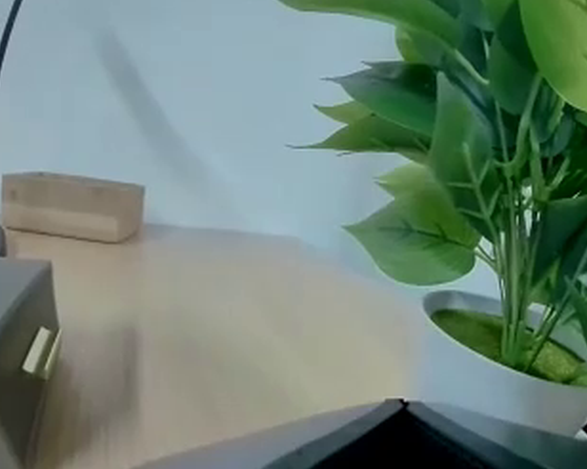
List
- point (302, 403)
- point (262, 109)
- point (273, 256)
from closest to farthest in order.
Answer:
point (302, 403) < point (273, 256) < point (262, 109)

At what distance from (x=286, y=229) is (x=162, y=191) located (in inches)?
11.48

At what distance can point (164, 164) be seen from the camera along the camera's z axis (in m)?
0.598

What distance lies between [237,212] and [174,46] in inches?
14.37

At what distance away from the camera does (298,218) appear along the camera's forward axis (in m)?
0.746

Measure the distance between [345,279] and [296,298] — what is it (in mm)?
150

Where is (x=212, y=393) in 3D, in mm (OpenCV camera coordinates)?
(-59, 102, 181)

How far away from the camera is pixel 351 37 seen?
0.687 m

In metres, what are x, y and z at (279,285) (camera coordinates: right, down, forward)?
(-0.021, 0.068, 0.400)

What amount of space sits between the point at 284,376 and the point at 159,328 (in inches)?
4.69

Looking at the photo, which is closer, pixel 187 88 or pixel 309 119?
pixel 187 88

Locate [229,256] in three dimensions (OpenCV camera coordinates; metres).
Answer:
(-0.105, 0.035, 0.492)

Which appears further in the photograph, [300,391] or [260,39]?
[260,39]

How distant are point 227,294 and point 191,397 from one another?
171mm

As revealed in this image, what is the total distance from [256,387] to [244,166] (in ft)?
1.785

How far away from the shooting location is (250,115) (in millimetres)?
645

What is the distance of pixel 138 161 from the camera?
0.575 m

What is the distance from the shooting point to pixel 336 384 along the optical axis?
204 millimetres

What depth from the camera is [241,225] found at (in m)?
0.688

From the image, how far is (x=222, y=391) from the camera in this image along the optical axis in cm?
18.3

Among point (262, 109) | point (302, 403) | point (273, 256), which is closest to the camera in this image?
point (302, 403)

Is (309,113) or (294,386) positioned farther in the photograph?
(309,113)

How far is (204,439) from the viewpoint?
143 millimetres
